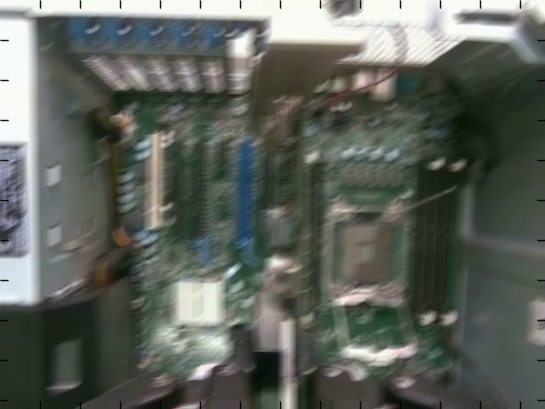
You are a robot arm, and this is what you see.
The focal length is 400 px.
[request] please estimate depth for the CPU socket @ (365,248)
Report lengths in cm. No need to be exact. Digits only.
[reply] 39
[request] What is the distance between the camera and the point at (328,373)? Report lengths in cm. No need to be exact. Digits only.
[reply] 11
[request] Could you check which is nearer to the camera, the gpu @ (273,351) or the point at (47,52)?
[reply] gpu @ (273,351)
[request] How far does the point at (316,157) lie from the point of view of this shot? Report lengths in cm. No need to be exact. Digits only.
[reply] 38
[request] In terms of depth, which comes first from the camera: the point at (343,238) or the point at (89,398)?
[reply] point at (89,398)
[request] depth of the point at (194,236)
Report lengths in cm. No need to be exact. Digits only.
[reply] 37
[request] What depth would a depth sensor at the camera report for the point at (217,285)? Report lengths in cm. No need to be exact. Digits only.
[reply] 37
